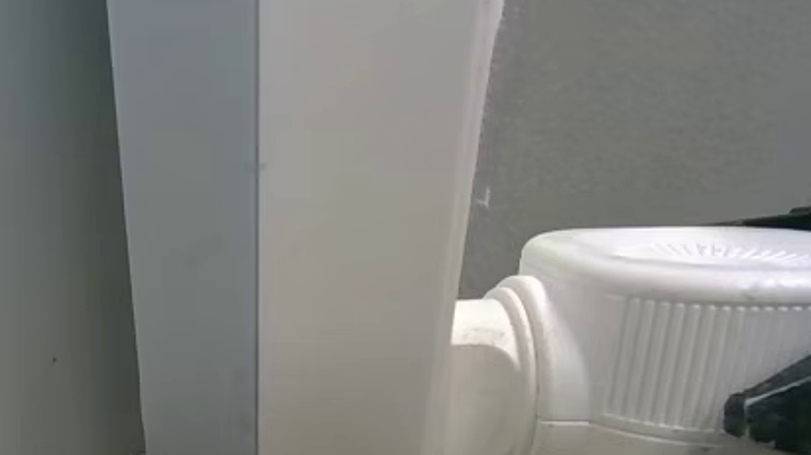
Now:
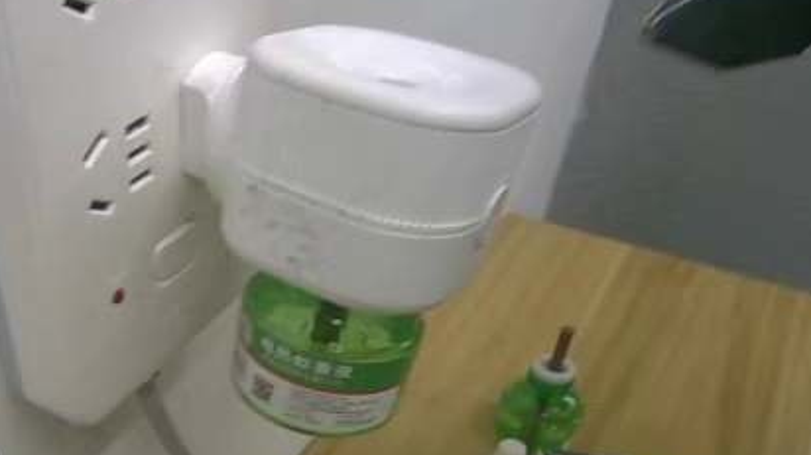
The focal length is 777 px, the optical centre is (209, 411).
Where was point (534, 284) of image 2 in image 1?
out of view
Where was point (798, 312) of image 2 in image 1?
out of view
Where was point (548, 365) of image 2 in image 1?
out of view
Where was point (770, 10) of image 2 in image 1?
out of view
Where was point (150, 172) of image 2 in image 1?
out of view
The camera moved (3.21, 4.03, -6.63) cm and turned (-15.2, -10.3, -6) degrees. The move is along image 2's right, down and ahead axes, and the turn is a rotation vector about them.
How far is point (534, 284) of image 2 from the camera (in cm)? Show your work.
In image 1: out of view, so can't triangulate
Estimated depth ≈ 55.9 cm
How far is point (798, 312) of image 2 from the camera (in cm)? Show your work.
In image 1: out of view, so can't triangulate
Estimated depth ≈ 53.3 cm
